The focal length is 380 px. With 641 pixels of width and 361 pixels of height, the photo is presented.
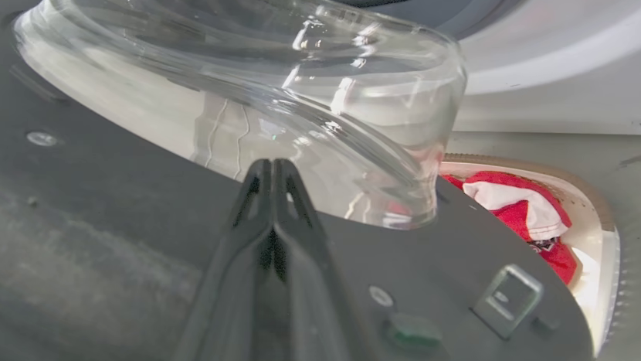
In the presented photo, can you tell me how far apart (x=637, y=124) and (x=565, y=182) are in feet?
0.32

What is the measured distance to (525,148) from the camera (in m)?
0.60

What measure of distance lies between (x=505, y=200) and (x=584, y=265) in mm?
132

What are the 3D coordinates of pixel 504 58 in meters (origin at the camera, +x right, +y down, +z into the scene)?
(0.166, -0.112, 0.362)

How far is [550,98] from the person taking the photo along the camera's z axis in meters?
0.41

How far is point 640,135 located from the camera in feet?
1.70

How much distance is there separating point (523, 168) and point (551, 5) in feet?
0.77

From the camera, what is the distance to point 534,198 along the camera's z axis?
0.51m

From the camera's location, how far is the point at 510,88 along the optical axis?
39.7 centimetres

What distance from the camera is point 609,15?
0.27 metres

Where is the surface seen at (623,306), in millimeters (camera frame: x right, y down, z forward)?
(360, 150, 508)

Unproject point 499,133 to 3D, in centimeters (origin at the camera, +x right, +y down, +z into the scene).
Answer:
(25.7, -7.0, 58.8)

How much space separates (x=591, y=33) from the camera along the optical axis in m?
0.30

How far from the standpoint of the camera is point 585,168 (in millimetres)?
553

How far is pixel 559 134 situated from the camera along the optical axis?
58.2 centimetres
